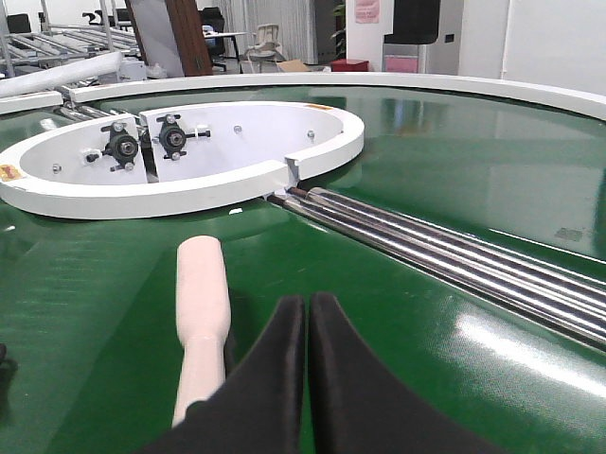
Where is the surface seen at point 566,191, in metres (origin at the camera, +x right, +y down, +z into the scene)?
(0.353, -0.027, 0.636)

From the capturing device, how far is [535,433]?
285mm

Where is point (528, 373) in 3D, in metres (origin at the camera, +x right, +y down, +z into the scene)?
(0.157, 0.113, 0.330)

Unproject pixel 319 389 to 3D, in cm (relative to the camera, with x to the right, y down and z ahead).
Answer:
(0.3, 3.5, 9.1)

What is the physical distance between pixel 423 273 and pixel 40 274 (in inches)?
15.50

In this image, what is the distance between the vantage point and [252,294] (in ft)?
1.45

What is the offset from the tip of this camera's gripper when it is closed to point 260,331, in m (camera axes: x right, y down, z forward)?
(-0.036, 0.070, 0.270)

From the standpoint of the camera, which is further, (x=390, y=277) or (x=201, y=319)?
(x=390, y=277)

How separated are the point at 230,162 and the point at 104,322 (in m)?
0.77

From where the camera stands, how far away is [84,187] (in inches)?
24.52

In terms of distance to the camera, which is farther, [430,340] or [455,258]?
[455,258]

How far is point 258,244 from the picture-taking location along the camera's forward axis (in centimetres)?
53.4

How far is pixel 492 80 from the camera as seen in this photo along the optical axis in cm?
127.9

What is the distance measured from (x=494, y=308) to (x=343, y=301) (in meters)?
0.13

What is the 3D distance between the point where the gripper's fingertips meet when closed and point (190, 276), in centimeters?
26.1

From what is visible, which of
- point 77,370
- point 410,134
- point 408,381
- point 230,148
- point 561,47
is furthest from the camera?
point 561,47

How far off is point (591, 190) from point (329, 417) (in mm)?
681

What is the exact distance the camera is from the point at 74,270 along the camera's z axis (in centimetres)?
49.8

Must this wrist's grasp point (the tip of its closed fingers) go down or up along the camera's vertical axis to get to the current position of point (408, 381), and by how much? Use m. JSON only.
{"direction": "down", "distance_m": 0.089}

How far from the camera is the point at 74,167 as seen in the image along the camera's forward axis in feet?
3.06

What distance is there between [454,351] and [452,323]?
3.5cm

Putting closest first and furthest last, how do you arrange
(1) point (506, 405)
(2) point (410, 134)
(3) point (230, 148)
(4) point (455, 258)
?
1. (1) point (506, 405)
2. (4) point (455, 258)
3. (2) point (410, 134)
4. (3) point (230, 148)

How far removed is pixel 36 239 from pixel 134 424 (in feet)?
1.16

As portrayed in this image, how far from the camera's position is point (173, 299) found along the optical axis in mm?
440

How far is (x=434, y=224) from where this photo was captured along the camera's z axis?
0.56m

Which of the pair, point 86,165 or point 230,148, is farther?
point 230,148

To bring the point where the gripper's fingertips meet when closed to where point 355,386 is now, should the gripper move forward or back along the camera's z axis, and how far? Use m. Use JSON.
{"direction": "back", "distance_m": 0.045}
